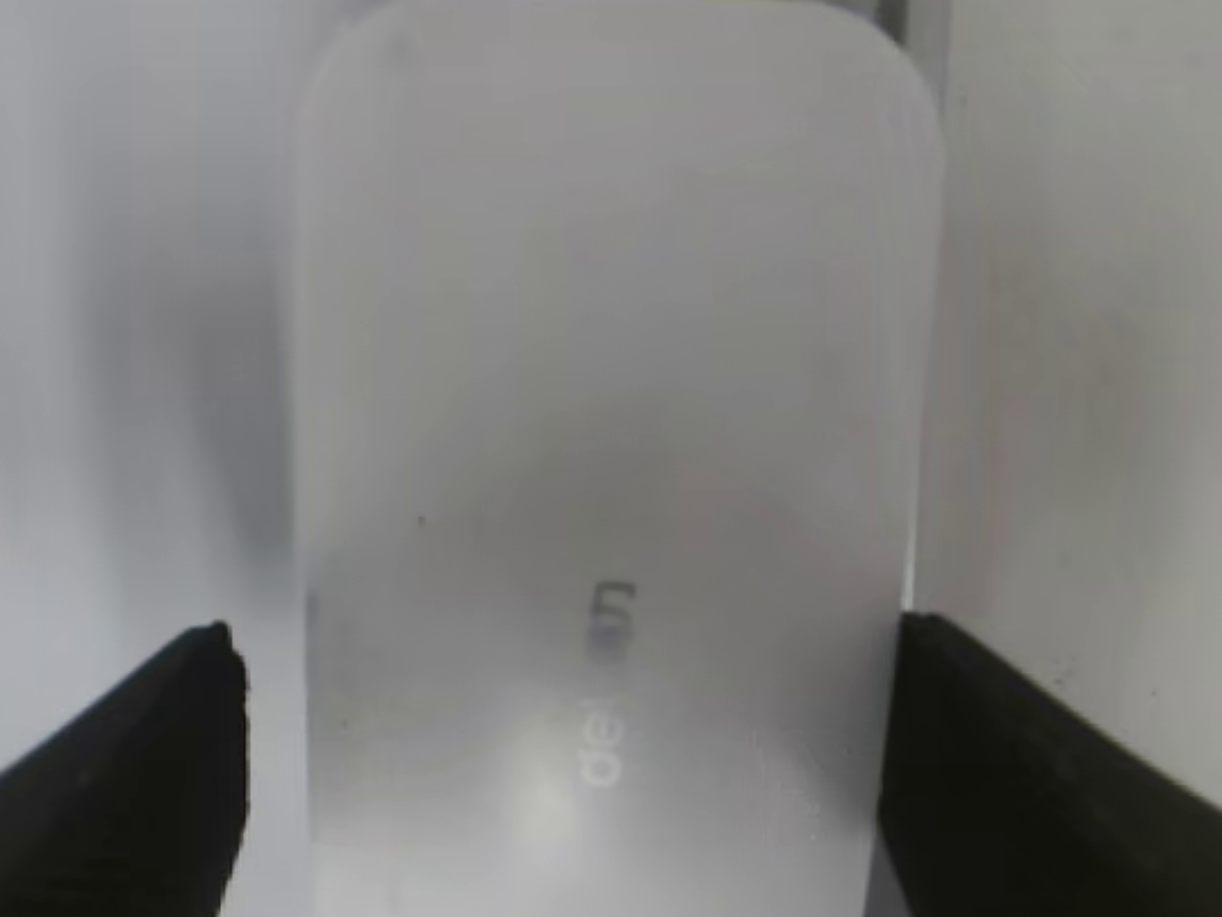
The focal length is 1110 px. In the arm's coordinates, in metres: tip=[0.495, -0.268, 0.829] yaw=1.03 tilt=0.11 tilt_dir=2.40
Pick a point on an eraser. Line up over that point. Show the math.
Eraser: pixel (613, 531)
Going straight down, the gripper lands at: (561, 697)
Offset right in the image ≈ 0.005 m
Offset up in the image ≈ 0.021 m
Image right, in the arm's axes = (cos(yaw), sin(yaw)) = (cos(1.03), sin(1.03)) = (0.515, 0.857)
Image up, in the arm's axes = (-sin(yaw), cos(yaw)) = (-0.857, 0.515)
Move = offset right × image right + offset up × image up = 0.005 × (0.515, 0.857) + 0.021 × (-0.857, 0.515) = (-0.015, 0.015) m
Target = tip + move = (0.495, -0.268) + (-0.015, 0.015) = (0.480, -0.253) m
Length of the move = √((-0.015)² + 0.015²) = 0.021 m
Lined up before moving (within 0.02 m)? 0.021 ≥ 0.02, so no
